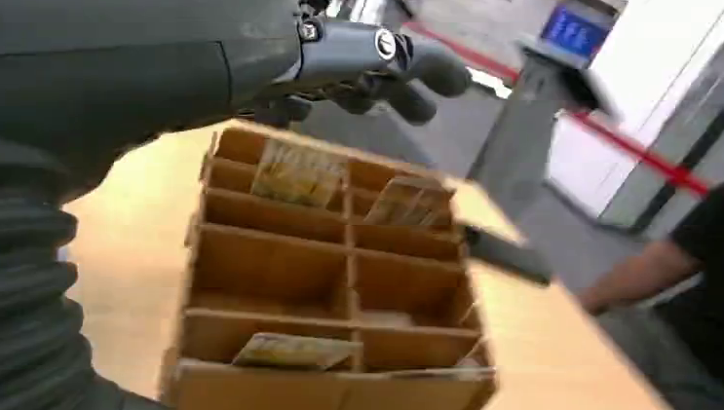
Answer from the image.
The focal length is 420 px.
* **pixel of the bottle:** no bottle in this image
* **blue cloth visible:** N
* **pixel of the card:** (297, 171)
